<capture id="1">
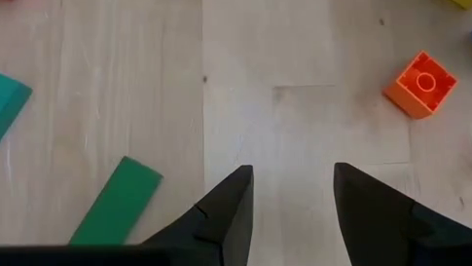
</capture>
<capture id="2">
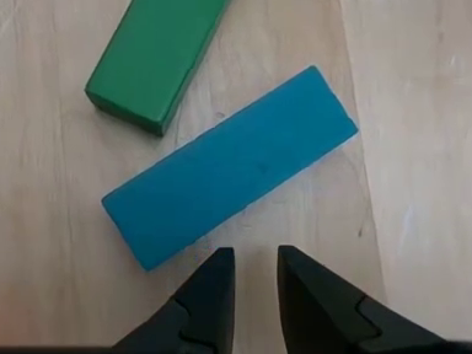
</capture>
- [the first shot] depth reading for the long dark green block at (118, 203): 18.6 cm
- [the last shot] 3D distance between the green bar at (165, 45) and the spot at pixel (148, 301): 7.3 cm
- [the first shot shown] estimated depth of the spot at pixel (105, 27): 22.1 cm
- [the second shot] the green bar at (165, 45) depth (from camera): 11.3 cm
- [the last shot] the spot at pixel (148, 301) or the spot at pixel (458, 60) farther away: the spot at pixel (458, 60)
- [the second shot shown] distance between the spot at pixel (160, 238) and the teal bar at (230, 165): 2.7 cm
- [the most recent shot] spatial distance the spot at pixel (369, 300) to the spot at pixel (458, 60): 10.4 cm
